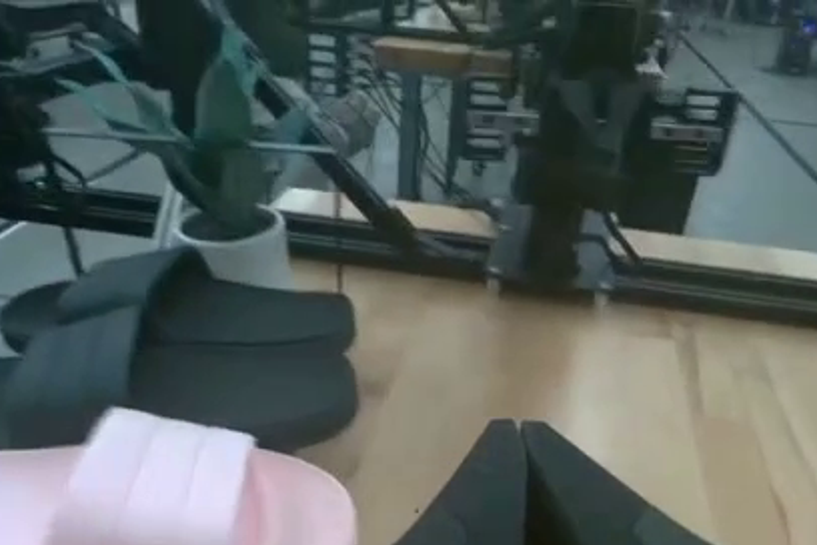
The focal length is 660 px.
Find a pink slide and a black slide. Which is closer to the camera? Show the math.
Pink slide: pixel (159, 503), depth: about 27.9 cm
Black slide: pixel (207, 311), depth: about 45.2 cm
Comparison: 27.9 < 45.2
Closer to the camera: pink slide
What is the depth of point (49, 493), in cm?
31.2
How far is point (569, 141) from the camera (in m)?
0.432
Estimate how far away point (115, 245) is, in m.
0.697
